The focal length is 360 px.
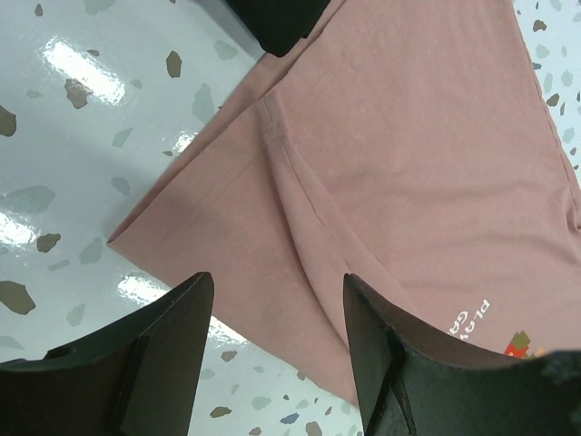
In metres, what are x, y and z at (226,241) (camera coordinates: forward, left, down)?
(0.229, 0.045, 0.013)

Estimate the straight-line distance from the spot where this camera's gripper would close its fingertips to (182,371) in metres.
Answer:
0.05

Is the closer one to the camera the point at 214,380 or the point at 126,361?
the point at 126,361

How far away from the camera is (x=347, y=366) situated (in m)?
0.30

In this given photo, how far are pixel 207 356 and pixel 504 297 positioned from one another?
1.041 ft

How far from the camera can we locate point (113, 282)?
0.20 m

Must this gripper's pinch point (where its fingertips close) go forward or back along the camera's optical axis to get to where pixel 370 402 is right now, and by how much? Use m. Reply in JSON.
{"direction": "back", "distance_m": 0.052}

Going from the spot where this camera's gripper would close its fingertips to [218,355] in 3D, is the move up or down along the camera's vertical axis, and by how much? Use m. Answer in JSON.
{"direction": "down", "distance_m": 0.069}

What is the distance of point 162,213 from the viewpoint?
0.679 ft

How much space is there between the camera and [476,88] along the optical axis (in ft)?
0.98

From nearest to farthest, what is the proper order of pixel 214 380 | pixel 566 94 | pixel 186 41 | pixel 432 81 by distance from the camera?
pixel 186 41 < pixel 214 380 < pixel 432 81 < pixel 566 94

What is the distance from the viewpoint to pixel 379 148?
267 mm

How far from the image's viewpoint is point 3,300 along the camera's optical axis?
183mm

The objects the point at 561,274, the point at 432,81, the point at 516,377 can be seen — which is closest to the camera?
the point at 516,377

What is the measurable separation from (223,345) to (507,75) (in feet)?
1.08

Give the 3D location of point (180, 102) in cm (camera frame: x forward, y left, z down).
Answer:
(20.1, 6.6, -6.8)

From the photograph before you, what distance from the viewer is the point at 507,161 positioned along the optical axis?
1.100ft

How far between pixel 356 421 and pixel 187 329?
0.889ft

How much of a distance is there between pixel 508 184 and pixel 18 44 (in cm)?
38.6

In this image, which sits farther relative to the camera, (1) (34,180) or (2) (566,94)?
(2) (566,94)

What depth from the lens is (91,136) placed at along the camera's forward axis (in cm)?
18.5

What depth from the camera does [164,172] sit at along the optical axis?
0.20 m

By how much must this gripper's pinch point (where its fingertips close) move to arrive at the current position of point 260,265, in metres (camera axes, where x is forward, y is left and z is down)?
(0.096, 0.017, 0.006)

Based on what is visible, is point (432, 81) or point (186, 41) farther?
point (432, 81)

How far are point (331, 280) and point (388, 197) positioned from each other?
79 mm

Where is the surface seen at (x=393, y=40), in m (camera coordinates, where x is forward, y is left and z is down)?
(0.253, -0.070, -0.130)

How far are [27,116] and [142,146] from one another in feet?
0.17
